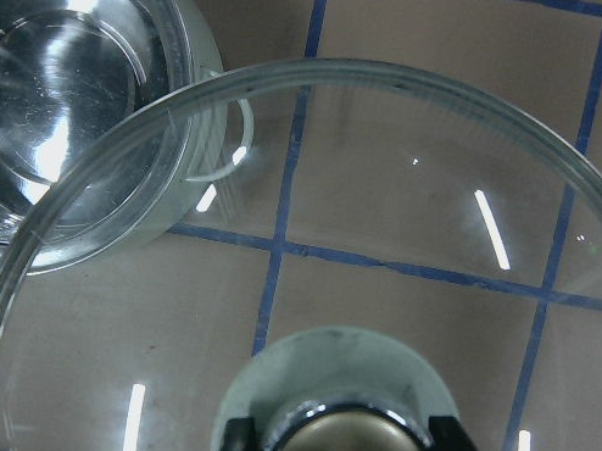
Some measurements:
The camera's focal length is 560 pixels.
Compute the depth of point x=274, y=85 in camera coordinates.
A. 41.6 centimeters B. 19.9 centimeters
B
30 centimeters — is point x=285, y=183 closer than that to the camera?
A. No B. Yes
A
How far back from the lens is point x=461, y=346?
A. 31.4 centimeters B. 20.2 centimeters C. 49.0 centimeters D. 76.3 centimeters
C
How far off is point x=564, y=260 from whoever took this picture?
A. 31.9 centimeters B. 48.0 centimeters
B
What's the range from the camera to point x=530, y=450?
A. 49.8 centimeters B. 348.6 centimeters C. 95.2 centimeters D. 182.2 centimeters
A
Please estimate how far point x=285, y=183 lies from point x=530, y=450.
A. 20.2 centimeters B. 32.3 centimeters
B
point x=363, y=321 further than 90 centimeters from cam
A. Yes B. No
B
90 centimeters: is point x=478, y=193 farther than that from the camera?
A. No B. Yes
A
